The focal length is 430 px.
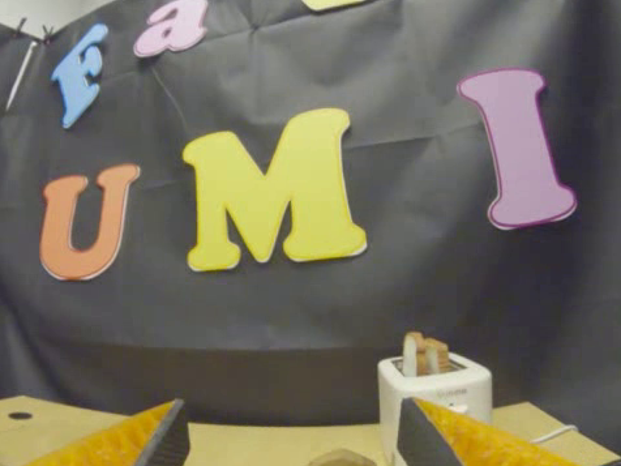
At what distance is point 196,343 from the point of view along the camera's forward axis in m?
0.761

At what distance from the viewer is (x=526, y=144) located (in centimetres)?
60.4

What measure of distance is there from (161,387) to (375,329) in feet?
1.488

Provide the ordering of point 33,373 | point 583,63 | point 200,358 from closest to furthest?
point 583,63 → point 200,358 → point 33,373

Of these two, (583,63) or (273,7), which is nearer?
(583,63)

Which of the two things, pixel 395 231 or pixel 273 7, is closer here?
pixel 395 231

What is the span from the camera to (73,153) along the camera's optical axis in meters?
1.026

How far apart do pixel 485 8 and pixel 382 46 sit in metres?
0.224

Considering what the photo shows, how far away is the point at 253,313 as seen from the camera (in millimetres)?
743

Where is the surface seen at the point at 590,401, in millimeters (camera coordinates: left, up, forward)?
(-475, -308, 549)

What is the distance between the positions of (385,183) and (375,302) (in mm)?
220

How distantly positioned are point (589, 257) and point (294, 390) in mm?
557

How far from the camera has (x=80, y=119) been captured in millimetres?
1053

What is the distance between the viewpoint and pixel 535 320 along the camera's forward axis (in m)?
0.603

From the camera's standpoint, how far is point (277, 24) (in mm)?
853

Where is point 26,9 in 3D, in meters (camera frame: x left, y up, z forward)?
(1.312, 1.233, 1.430)

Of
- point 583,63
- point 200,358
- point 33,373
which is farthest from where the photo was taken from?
point 33,373

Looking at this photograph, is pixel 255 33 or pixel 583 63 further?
pixel 255 33

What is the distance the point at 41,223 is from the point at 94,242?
260 mm

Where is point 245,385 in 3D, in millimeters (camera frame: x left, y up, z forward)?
(114, -313, 727)

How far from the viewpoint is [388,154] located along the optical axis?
702 millimetres

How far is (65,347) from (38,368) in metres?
0.161

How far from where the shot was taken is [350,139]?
73.4cm
